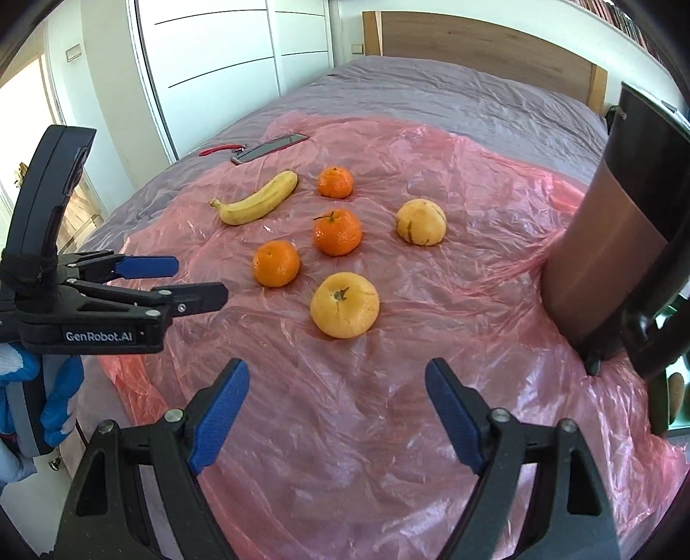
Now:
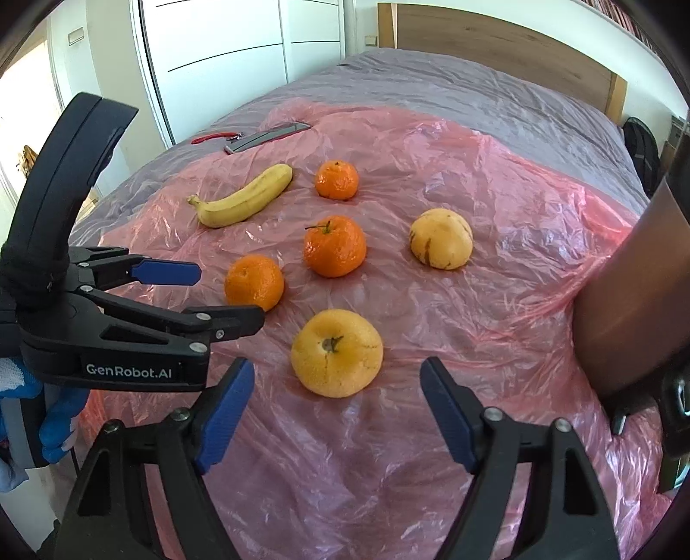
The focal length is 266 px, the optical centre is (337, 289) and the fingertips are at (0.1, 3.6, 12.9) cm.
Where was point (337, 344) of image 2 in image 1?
[345, 293]
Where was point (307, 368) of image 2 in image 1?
[324, 313]
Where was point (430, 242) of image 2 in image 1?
[411, 224]
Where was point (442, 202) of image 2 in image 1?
[421, 195]
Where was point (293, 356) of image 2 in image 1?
[312, 307]
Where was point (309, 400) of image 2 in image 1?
[326, 341]
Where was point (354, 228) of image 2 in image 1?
[352, 217]
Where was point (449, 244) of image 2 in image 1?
[426, 225]
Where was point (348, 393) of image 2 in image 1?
[355, 332]
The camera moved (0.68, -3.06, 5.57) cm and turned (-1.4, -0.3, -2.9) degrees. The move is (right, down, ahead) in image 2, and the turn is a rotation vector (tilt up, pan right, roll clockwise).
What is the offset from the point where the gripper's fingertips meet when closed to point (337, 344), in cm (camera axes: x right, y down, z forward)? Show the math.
In image 1: (345, 293)
Lens distortion: small
Without the rotation = (345, 293) rotated by (1.4, 0.3, 2.9) degrees = (346, 287)
Shift in y = 287 − 344 = -57 px
Pixels from centre = 287 − 289 = -2 px
Depth = (focal length × move down − pixels from centre × move ahead) ÷ shift = (266 × (-3.06) − (-2) × 5.57) ÷ (-57) = (-813.96 − (-11.14)) ÷ (-57) = -802.82 ÷ (-57) = 14.1 cm
Right of the camera = (x − centre x) × depth ÷ focal length = (337 − 337) × 14.1 ÷ 266 = 0.0 cm
Down from the camera = (y − centre y) × depth ÷ focal length = (344 − 289) × 14.1 ÷ 266 = 2.9 cm
From the fingertips = (right, down, depth) − fingertips = (0.0, 2.9, 14.1) − (0.1, 3.6, 12.9) = (-0.1, -0.7, 1.2) cm
Would the fingertips close on that exact spot? maybe
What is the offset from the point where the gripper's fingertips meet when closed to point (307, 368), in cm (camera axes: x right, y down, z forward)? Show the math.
In image 1: (324, 313)
Lens distortion: small
Without the rotation = (324, 313) rotated by (1.4, 0.3, 2.9) degrees = (324, 306)
Shift in y = 306 − 368 = -62 px
Pixels from centre = 306 − 289 = 17 px
Depth = (focal length × move down − pixels from centre × move ahead) ÷ shift = (266 × (-3.06) − 17 × 5.57) ÷ (-62) = (-813.96 − 94.69) ÷ (-62) = -908.65 ÷ (-62) = 14.7 cm
Right of the camera ≈ -1.7 cm
Down from the camera ≈ 4.6 cm
From the fingertips = (right, down, depth) − fingertips = (-1.7, 4.6, 14.7) − (0.1, 3.6, 12.9) = (-1.8, 1.0, 1.8) cm
Would the fingertips close on that exact spot? maybe
